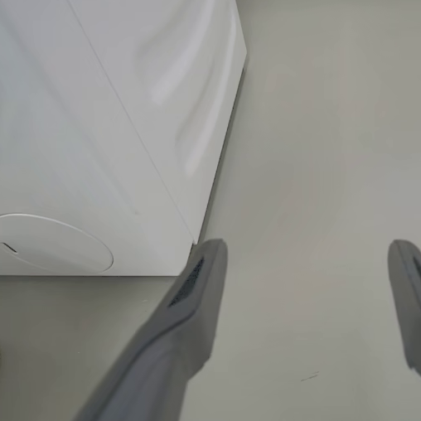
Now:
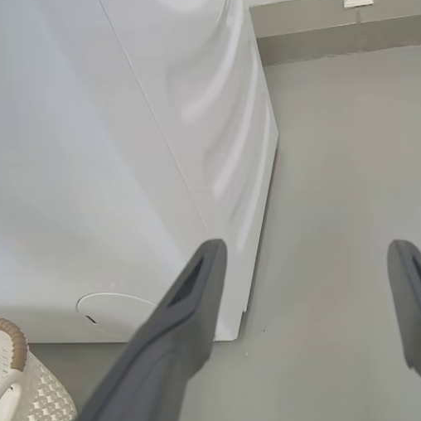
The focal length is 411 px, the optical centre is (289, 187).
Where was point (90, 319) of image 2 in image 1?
[8, 247]
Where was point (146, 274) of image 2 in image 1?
[62, 194]
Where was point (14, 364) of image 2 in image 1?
out of view
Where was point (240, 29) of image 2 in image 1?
out of view
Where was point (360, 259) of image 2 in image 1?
[327, 191]
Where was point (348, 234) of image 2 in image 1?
[316, 164]
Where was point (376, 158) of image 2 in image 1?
[354, 84]
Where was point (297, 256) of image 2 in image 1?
[257, 186]
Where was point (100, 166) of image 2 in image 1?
out of view
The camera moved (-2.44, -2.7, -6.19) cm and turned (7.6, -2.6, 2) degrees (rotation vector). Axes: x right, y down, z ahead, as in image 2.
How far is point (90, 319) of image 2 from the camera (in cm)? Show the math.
Same point in image 1: (8, 247)
Lens distortion: small
Without the rotation = (8, 247) rotated by (-7.6, 2.6, -2) degrees = (30, 311)
Shift in x = 30 − 90 = -60 px
Pixels from centre = 30 − 289 = -259 px
Depth = (focal length × move right − pixels from centre × move ahead) ÷ shift = (411 × (-2.44) − (-259) × (-6.19)) ÷ (-60) = (-1002.84 − 1603.21) ÷ (-60) = -2606.05 ÷ (-60) = 43.4 cm
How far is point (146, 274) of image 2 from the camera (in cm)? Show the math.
Same point in image 1: (62, 194)
Lens distortion: small
Without the rotation = (62, 194) rotated by (-7.6, 2.6, -2) degrees = (85, 256)
Shift in x = 85 − 146 = -61 px
Pixels from centre = 85 − 289 = -204 px
Depth = (focal length × move right − pixels from centre × move ahead) ÷ shift = (411 × (-2.44) − (-204) × (-6.19)) ÷ (-61) = (-1002.84 − 1262.76) ÷ (-61) = -2265.6 ÷ (-61) = 37.1 cm
